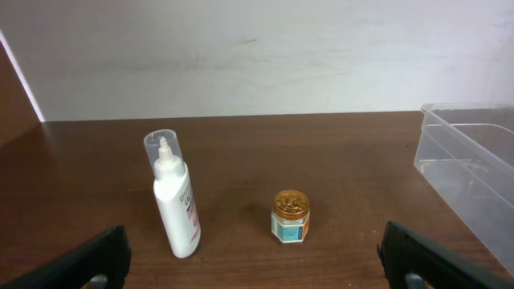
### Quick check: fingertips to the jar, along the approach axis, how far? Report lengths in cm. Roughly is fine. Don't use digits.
fifteen centimetres

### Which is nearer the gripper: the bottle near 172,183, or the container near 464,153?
the bottle

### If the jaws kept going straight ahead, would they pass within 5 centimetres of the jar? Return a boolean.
false

